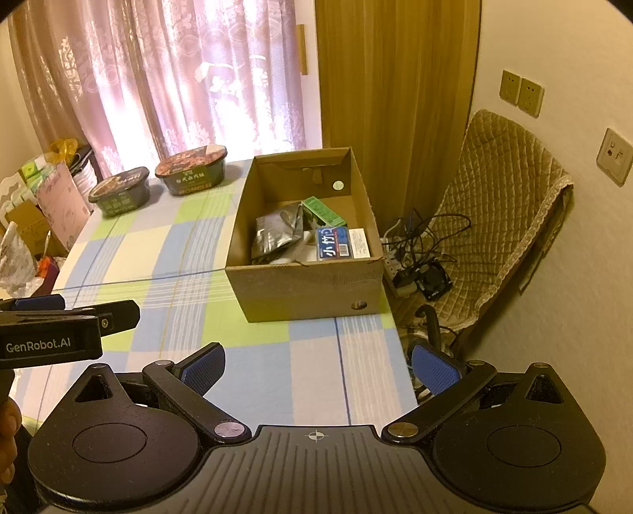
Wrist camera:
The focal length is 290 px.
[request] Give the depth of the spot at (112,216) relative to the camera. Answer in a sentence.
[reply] The depth of the spot at (112,216) is 0.720 meters.
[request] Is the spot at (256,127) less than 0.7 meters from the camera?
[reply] no
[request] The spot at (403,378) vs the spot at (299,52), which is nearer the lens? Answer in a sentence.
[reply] For the spot at (403,378) versus the spot at (299,52), closer to the camera is the spot at (403,378).
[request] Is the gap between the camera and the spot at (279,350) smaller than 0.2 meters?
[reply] no
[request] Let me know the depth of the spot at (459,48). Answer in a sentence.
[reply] The spot at (459,48) sits 0.613 meters from the camera.
